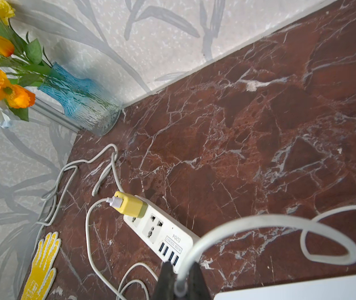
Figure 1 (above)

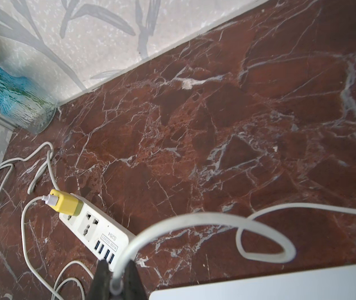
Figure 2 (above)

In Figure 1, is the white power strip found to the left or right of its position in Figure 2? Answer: right
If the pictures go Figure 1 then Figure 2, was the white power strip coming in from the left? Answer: no
